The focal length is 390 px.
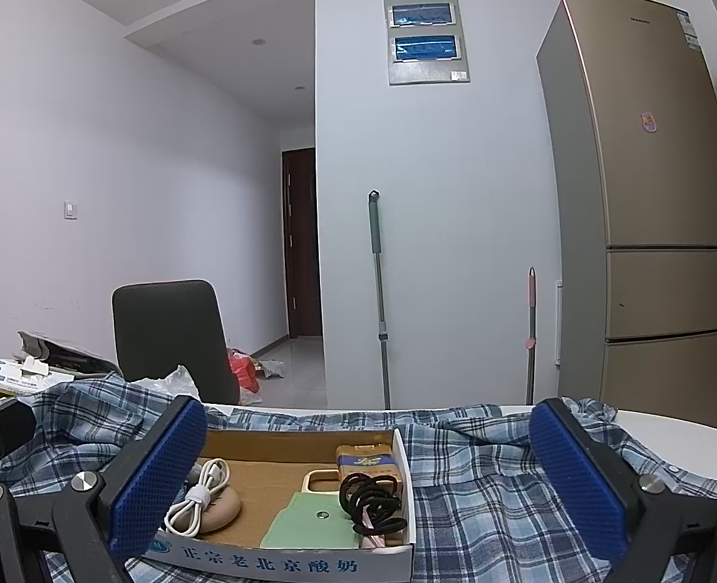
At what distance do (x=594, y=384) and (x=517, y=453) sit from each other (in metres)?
0.815

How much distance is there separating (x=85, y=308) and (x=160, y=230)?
0.817m

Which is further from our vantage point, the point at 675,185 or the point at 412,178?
the point at 412,178

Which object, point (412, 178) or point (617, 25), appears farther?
point (412, 178)

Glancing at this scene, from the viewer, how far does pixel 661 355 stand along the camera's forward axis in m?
0.832

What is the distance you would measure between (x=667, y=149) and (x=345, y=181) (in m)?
1.166

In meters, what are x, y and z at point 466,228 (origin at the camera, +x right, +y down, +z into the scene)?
(0.406, -0.236, 1.404)

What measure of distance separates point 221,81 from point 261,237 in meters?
1.639

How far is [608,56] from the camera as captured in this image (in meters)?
0.774

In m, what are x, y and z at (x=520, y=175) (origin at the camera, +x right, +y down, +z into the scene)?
(0.620, -0.446, 1.336)

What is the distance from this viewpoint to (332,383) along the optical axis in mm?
1557

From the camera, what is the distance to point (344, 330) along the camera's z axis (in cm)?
153.1

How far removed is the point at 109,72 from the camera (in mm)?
1626

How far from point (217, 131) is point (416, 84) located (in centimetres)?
216.4

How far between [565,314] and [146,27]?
8.802ft

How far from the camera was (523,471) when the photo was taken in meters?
0.344

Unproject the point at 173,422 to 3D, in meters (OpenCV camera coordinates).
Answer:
(-0.048, 0.034, 0.088)

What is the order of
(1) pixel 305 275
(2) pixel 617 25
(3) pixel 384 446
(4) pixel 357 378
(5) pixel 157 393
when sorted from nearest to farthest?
(3) pixel 384 446, (5) pixel 157 393, (2) pixel 617 25, (4) pixel 357 378, (1) pixel 305 275

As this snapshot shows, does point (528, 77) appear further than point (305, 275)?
No

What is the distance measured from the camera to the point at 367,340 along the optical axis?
4.966ft

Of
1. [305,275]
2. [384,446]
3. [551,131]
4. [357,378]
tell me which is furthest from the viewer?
[305,275]

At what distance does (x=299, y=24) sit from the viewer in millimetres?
2015

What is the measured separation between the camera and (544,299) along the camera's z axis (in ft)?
4.461
